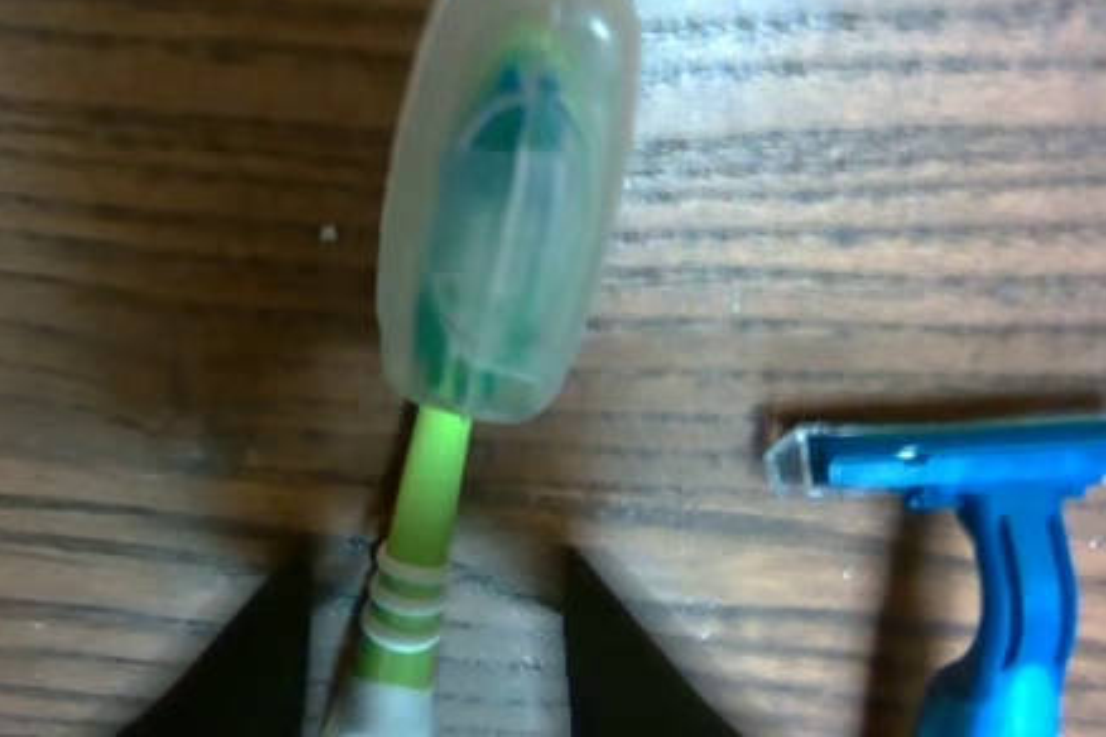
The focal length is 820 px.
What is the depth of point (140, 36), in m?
0.079
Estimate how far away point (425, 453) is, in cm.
8.8
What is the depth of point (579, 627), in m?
0.071
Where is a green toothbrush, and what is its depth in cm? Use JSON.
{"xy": [521, 97], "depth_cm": 6.9}
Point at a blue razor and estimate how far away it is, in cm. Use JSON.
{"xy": [998, 470], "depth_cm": 8.4}
